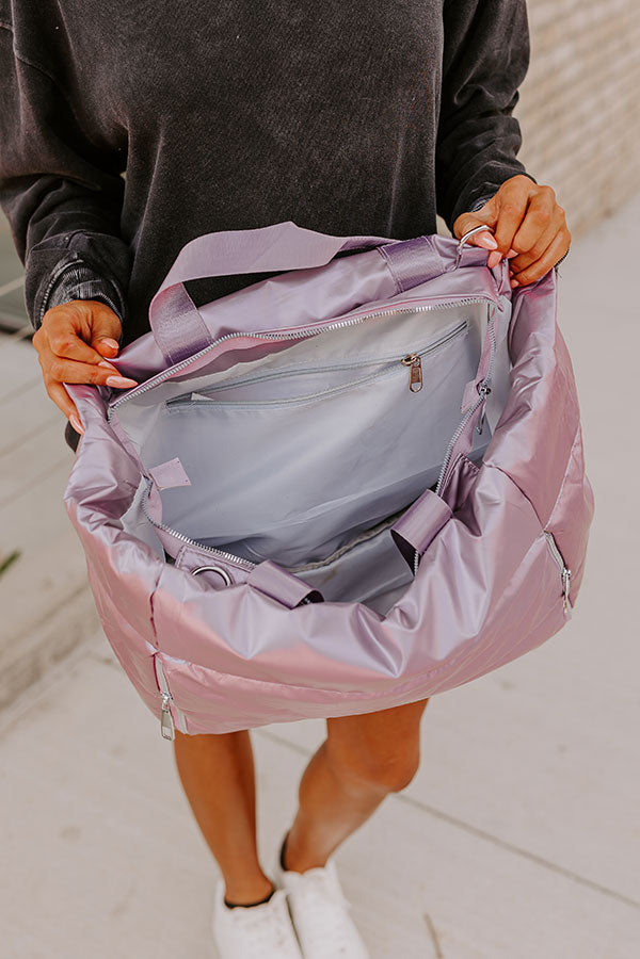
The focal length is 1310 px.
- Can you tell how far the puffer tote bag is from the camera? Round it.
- It's 1.25 m away.
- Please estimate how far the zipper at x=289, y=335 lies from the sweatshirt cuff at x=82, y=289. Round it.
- Around 0.20 m, point to point.
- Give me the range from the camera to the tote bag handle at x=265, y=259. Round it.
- It's about 1.12 m away.
